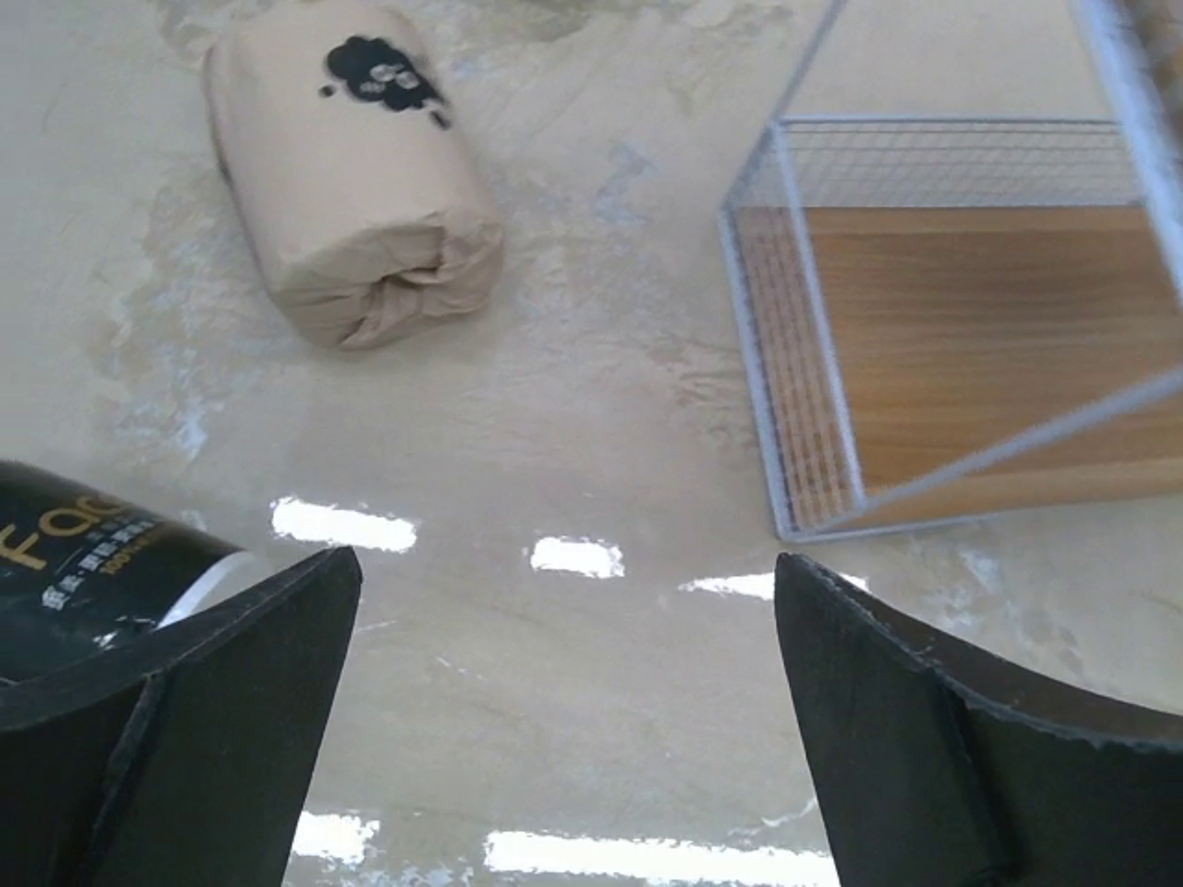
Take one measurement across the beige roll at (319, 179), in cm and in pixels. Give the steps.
True size ≈ 9.8 cm
Endpoints: (240, 209), (458, 127)
Apparent size = √((458 − 240)² + (209 − 127)²) = 233 px
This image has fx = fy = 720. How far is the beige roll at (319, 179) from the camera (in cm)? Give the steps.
Distance = focal length × true size ÷ apparent size = 720 × 9.8 ÷ 233 = 30.3 cm
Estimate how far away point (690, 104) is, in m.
0.444
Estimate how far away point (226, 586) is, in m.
0.256
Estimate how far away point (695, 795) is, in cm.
33.6
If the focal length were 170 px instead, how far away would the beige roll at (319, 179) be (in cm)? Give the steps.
Distance = focal length × true size ÷ apparent size = 170 × 9.8 ÷ 233 = 7.2 cm
